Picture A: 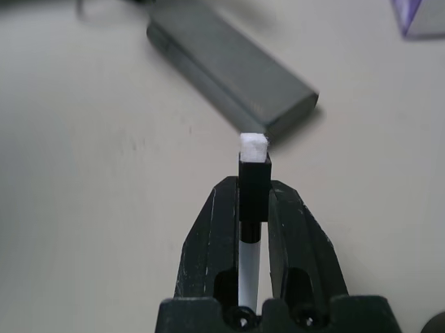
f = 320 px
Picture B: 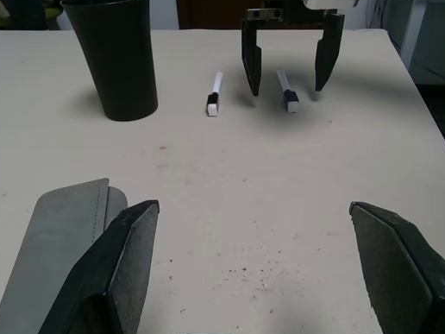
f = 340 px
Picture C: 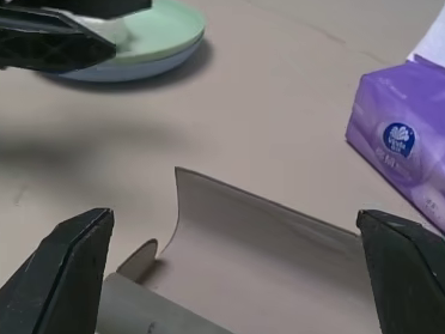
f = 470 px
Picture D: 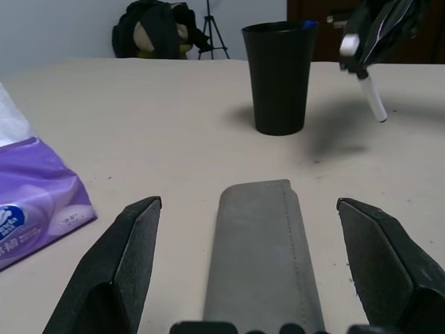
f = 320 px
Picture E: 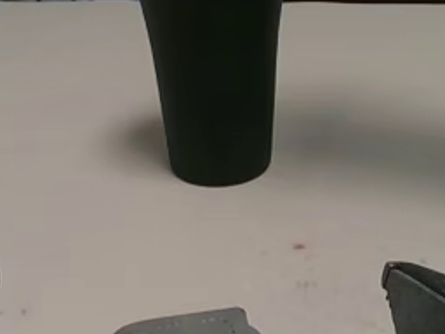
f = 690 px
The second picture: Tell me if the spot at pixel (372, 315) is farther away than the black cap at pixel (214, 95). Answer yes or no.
No
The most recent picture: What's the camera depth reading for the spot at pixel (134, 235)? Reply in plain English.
I'd say 34.8 cm.
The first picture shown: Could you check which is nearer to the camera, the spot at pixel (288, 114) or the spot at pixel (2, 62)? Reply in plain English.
The spot at pixel (288, 114) is closest.
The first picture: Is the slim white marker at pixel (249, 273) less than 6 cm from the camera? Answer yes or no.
No
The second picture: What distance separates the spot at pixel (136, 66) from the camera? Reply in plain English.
I'd say 32.8 cm.
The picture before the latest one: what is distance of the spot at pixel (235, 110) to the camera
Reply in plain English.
Depth: 45.1 cm.
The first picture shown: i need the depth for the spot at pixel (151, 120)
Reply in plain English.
The spot at pixel (151, 120) sits about 25.6 cm away.
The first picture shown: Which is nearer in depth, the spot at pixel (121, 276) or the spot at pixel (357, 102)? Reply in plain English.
The spot at pixel (121, 276) is closer.
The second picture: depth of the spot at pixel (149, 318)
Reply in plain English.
The depth is 17.4 cm.
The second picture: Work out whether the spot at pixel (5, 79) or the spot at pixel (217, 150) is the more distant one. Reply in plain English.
The spot at pixel (5, 79), by depth.
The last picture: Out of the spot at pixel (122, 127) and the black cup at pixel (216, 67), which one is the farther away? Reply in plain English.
The spot at pixel (122, 127) is further.
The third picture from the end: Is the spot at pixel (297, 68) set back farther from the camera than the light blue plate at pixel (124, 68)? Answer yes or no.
Yes
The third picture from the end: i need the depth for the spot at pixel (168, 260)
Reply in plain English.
26.2 cm or so.
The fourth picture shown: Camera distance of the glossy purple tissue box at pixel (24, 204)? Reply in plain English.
It's roughly 21.3 cm from the lens.
